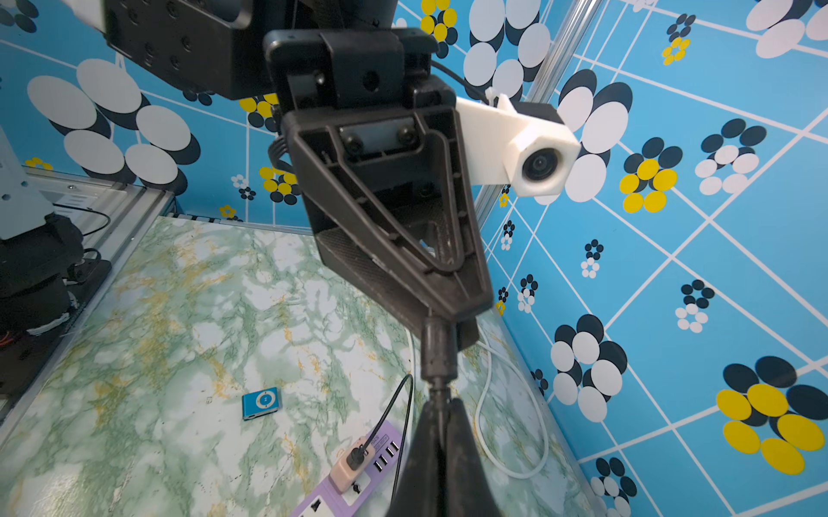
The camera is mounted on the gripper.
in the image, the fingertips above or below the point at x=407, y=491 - above
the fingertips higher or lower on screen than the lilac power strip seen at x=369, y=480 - higher
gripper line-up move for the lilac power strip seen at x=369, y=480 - left by 8 cm and down by 32 cm
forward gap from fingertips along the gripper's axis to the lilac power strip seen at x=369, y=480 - 14 cm
